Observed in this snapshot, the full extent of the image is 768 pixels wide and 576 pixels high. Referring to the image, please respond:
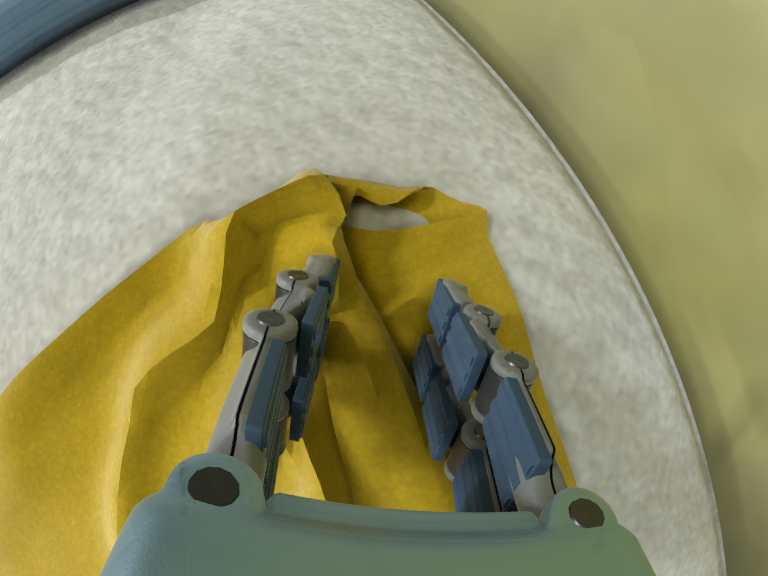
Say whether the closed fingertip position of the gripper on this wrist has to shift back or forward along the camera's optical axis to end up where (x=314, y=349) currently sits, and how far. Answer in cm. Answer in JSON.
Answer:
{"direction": "back", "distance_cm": 4.2}

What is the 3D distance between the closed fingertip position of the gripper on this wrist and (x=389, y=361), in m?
0.022

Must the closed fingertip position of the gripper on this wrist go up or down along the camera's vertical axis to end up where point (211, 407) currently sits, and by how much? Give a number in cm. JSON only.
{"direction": "down", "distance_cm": 3.4}

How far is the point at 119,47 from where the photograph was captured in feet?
0.825

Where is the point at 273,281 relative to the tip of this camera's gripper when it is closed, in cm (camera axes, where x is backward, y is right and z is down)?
(-2.3, -5.1, -2.3)

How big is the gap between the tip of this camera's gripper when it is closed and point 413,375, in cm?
3.9

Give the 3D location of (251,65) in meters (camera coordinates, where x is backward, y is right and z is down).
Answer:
(-0.242, -0.105, -0.176)

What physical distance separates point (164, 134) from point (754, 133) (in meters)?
0.426

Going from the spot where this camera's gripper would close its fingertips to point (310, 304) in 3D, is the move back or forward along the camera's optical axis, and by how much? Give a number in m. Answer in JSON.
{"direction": "back", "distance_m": 0.039}

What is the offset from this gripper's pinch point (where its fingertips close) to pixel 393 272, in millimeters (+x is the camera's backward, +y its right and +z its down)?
(-45, 7, -28)

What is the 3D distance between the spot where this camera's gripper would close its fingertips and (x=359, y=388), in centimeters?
2.7

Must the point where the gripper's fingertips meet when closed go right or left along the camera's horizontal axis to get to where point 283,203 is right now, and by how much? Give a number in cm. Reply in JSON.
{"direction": "left", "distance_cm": 4.5}

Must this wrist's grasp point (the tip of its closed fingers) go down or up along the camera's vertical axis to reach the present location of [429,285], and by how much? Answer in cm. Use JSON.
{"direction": "up", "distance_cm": 2.2}

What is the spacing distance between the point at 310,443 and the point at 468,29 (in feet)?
1.707

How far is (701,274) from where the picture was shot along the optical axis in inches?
9.55

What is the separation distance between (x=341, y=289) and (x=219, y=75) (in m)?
0.211

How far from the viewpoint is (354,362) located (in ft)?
0.526

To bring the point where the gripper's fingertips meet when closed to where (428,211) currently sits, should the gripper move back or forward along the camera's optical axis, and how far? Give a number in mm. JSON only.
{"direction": "forward", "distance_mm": 62}

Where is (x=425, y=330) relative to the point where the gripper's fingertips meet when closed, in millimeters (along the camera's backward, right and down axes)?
(-34, 23, 1)

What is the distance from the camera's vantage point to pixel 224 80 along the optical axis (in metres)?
0.234
